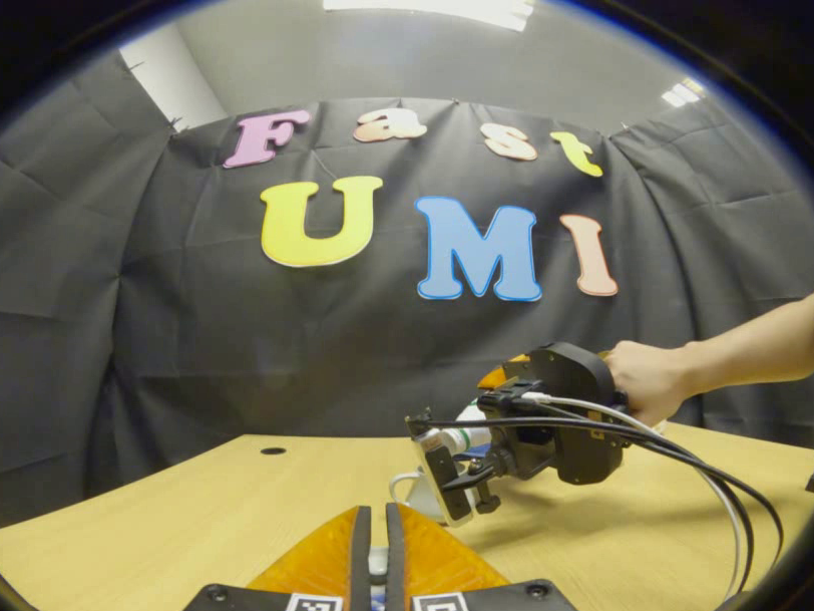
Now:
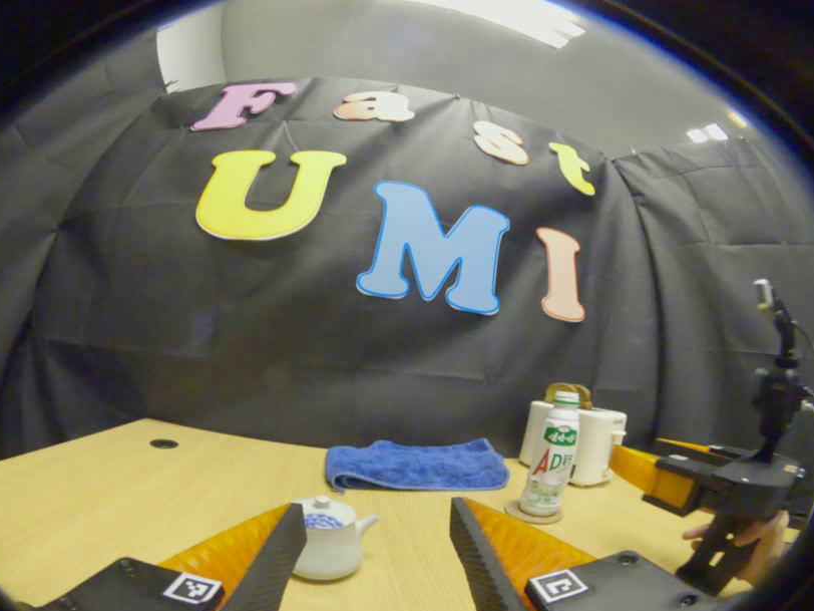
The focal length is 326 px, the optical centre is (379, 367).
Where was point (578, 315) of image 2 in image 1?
[612, 289]
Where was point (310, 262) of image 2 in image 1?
[374, 277]
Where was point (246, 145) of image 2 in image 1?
[286, 178]
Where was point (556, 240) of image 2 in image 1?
[579, 224]
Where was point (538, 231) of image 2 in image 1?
[561, 219]
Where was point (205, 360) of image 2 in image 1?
[297, 373]
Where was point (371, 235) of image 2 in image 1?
[421, 246]
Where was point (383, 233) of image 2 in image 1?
[431, 243]
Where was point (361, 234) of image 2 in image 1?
[412, 247]
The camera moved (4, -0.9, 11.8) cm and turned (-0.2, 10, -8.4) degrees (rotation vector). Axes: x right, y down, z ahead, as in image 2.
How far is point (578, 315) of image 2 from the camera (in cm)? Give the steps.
In image 1: (612, 289)
Lens distortion: too large to triangulate
Estimated depth: about 79.3 cm
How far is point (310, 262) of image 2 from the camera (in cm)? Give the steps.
In image 1: (374, 277)
Lens distortion: too large to triangulate
Estimated depth: about 66.3 cm
